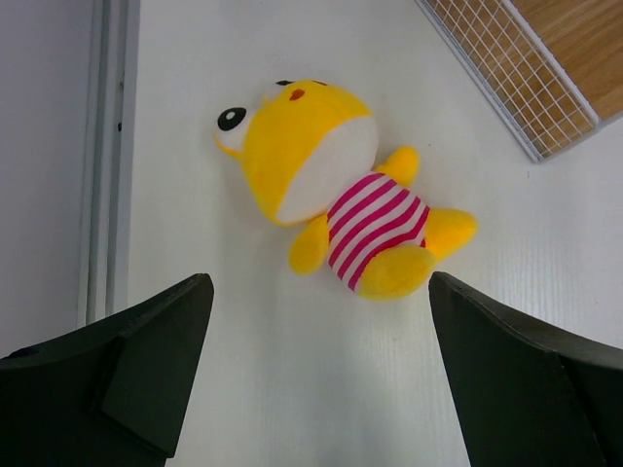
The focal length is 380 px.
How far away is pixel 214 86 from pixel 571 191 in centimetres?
32.6

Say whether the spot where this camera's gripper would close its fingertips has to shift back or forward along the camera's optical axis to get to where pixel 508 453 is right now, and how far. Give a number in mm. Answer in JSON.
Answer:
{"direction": "back", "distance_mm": 62}

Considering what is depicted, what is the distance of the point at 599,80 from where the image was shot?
0.312 m

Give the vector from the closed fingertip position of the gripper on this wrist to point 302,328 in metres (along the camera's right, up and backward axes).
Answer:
(-0.013, -0.060, -0.170)

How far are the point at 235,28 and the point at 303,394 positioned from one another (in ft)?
1.097

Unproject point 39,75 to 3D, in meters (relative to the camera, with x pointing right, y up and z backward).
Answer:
(-0.242, 0.139, -0.328)

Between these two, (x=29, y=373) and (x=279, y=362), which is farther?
(x=279, y=362)

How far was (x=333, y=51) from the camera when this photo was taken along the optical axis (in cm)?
34.4

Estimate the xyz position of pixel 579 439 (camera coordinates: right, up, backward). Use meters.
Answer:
(0.045, -0.035, -0.065)

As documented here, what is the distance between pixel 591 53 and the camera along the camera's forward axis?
0.314 m

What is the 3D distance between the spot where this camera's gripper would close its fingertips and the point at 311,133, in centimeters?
13.0

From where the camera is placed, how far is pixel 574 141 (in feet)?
0.984

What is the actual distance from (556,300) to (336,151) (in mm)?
219

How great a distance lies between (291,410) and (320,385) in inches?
1.24

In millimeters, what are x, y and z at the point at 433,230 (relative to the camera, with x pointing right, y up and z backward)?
(84, 3, -271)

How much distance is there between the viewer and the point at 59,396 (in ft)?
0.211

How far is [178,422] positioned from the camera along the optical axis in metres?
0.117

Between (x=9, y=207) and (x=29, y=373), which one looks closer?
(x=29, y=373)

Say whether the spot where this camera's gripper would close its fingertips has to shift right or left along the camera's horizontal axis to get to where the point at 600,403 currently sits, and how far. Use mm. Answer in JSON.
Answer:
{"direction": "right", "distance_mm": 43}

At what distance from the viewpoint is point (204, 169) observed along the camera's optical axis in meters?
0.341

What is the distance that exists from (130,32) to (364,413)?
16.17 inches

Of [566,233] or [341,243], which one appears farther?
[566,233]

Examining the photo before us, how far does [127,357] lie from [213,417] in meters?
0.265

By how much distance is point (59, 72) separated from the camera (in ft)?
1.151

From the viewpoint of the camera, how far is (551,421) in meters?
0.070

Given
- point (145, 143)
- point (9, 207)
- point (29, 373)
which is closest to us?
point (29, 373)

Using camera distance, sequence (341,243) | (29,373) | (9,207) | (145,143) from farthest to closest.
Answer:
(145,143)
(9,207)
(341,243)
(29,373)
